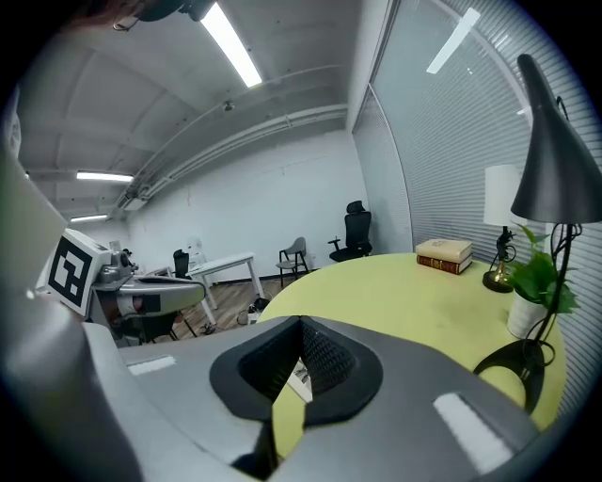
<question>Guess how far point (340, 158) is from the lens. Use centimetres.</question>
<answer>231.1 cm</answer>
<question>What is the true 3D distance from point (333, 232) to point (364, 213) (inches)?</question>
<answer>27.9 in</answer>
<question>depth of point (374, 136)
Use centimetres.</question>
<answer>134.1 cm</answer>
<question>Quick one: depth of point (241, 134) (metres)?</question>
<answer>1.973 m</answer>
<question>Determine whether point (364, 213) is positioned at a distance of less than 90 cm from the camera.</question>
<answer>no</answer>
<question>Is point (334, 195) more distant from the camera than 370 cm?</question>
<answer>no</answer>
